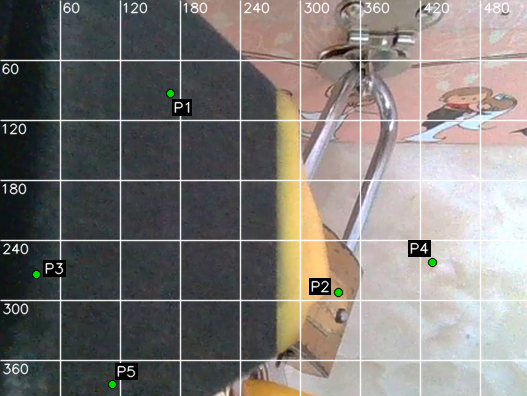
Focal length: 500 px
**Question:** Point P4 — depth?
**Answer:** About 17.3 cm.

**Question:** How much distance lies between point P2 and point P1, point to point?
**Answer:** They're about 6.7 cm apart.

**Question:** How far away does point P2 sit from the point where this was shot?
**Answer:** The camera is 10.7 cm from point P2.

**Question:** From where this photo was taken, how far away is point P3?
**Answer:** Estimated at 4.1 cm.

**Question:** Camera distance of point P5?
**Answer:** Roughly 4.4 cm from the viewpoint.

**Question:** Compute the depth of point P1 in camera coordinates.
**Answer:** That's 5.5 cm.

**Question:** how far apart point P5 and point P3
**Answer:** 1.3 cm

